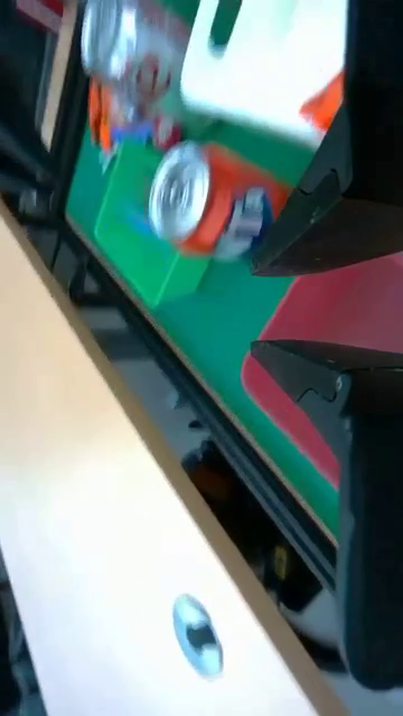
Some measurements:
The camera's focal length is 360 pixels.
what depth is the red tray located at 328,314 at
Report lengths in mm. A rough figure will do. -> 275 mm
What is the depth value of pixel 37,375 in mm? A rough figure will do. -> 678 mm
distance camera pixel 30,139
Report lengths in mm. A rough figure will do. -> 281 mm
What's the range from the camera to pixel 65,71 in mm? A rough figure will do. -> 552 mm
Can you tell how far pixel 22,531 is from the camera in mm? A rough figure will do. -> 788 mm
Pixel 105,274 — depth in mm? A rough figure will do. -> 506 mm
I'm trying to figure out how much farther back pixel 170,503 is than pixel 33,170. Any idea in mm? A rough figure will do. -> 105 mm
